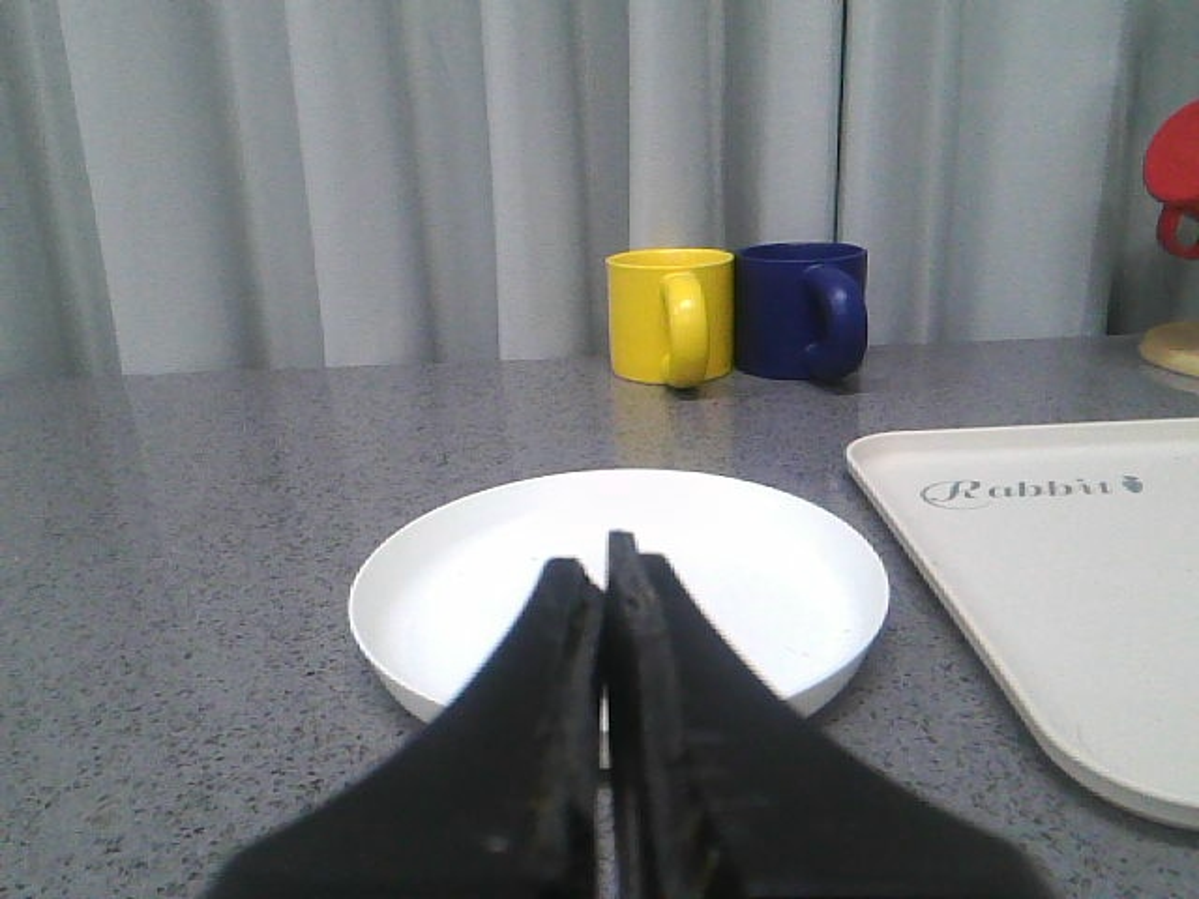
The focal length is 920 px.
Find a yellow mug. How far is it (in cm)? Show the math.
Pixel: (667, 294)
Endpoints: (609, 317), (731, 317)
Span in the image = 731 - 609 = 122 px
Real span ≈ 8.3 cm
Distance = focal length * real span / span in the image = 920 * 8.3 / 122 = 62.6 cm
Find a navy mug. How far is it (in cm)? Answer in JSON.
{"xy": [800, 291], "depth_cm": 59.3}
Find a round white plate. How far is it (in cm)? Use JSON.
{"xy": [789, 581], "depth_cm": 34.6}
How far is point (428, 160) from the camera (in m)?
0.694
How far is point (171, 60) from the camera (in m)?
0.659
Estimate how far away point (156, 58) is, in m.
0.655
